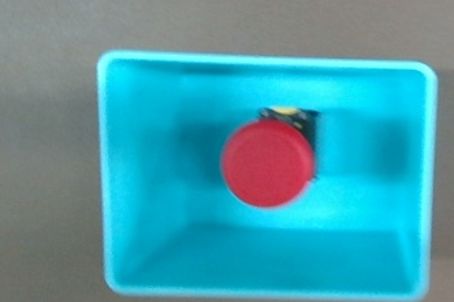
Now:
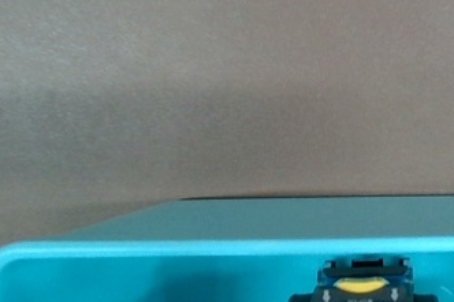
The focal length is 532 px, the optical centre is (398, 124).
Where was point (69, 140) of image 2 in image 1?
[118, 19]
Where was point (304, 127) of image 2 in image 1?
[264, 17]
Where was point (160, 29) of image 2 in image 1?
out of view
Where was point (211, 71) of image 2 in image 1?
out of view
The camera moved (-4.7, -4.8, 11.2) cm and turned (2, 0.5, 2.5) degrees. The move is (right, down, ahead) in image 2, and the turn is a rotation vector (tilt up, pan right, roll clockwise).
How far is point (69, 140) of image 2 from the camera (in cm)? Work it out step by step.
Match in image 1: (118, 19)
Lens distortion: small
With the camera's turn undone = (118, 19) rotated by (-2, -0.5, -2.5) degrees = (110, 50)
Disparity in y = 50 - 140 = -90 px
Pixels from centre = 50 - 124 = -74 px
Depth = (focal length × move down - pixels from centre × move ahead) / disparity = (532 × (-4.8) - (-74) × 11.2) / (-90) = (-2553.6 - (-828.8)) / (-90) = -1724.8 / (-90) = 19.2 cm
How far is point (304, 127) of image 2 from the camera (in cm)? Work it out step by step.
Match in image 1: (264, 17)
Lens distortion: small
With the camera's turn undone = (264, 17) rotated by (-2, -0.5, -2.5) degrees = (256, 42)
Disparity in y = 42 - 127 = -85 px
Pixels from centre = 42 - 124 = -82 px
Depth = (focal length × move down - pixels from centre × move ahead) / disparity = (532 × (-4.8) - (-82) × 11.2) / (-85) = (-2553.6 - (-918.4)) / (-85) = -1635.2 / (-85) = 19.2 cm
